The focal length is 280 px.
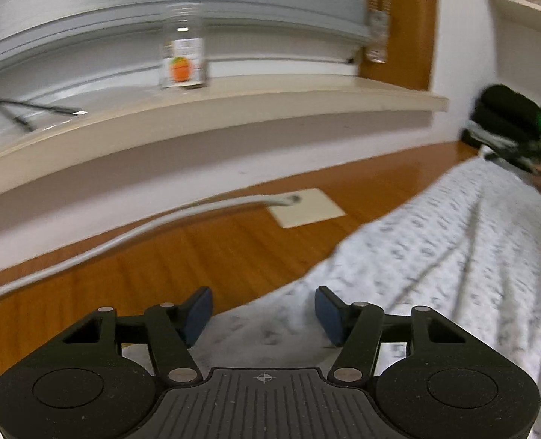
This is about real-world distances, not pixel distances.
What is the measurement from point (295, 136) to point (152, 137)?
0.178 m

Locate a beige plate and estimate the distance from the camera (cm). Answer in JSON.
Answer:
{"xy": [306, 208], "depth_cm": 28.1}

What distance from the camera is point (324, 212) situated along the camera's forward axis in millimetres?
278

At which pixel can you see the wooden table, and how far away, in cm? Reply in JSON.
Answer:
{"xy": [191, 253], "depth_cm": 22.1}

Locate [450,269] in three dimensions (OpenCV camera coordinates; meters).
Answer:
(0.147, 0.040, 0.193)

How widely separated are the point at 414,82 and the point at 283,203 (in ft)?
1.034

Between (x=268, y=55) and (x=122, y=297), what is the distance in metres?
0.340

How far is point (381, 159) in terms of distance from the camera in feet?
1.335

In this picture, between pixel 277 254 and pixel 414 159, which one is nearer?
pixel 277 254

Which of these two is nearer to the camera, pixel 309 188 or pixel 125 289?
pixel 125 289

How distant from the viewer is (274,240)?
239 mm

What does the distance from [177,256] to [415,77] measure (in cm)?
43.0

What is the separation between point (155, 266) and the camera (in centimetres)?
20.5

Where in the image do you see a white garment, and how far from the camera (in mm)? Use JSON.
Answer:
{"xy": [447, 253], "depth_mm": 213}

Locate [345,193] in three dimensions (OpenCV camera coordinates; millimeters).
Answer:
(85, -29, 311)

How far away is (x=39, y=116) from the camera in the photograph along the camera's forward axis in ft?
0.514

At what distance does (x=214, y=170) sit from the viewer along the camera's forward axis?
279 millimetres

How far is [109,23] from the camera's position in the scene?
0.189 metres

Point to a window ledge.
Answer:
[221, 118]

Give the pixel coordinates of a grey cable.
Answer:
(109, 245)

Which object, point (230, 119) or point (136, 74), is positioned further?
point (136, 74)

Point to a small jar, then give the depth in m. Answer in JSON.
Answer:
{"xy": [184, 62], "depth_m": 0.217}

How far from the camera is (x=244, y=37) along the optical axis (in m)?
0.301
